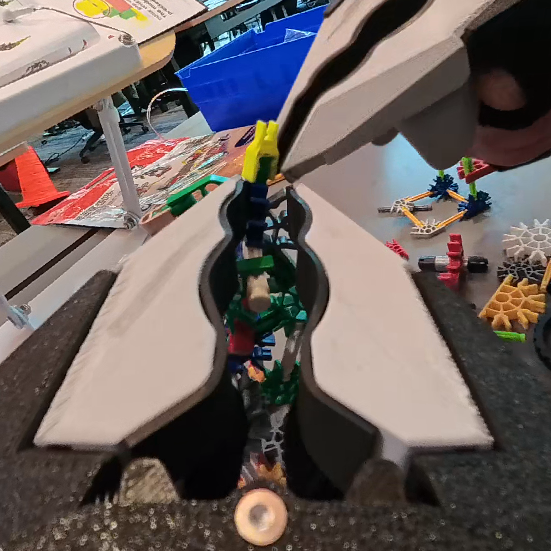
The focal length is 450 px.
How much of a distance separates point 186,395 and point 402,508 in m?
0.034

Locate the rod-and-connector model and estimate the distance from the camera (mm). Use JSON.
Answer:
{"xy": [265, 298], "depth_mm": 131}

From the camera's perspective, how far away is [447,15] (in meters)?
0.127

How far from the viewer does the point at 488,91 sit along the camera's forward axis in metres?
0.151

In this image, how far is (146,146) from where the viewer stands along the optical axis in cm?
73.5

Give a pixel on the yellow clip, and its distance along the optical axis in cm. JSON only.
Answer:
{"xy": [259, 151], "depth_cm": 13.3}

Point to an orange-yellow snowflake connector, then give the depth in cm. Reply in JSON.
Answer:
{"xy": [512, 304], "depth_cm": 23.3}

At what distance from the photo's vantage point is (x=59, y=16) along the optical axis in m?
0.319

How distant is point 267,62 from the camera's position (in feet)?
1.774

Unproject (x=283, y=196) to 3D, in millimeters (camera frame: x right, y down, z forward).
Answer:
(5, -68, 362)

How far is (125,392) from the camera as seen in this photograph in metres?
0.072

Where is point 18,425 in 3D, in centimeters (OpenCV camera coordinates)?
(-3.8, 2.1, 6.7)

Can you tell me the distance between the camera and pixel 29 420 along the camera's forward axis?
0.222ft

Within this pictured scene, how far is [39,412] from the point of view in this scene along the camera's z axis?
69mm
